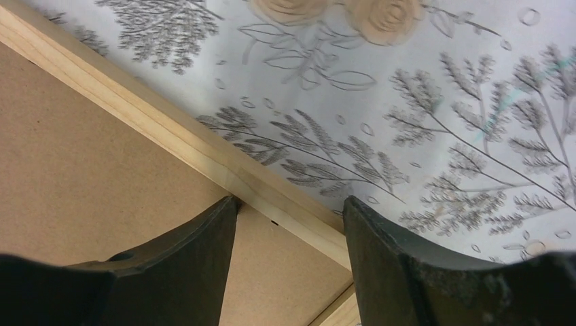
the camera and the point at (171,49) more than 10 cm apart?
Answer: yes
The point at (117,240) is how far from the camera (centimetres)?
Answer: 17.2 cm
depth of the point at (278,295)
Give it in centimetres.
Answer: 17.4 cm
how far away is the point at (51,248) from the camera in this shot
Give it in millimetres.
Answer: 181 mm
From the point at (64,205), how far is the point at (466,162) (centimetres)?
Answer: 21.6 cm
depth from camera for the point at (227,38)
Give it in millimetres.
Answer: 130 mm
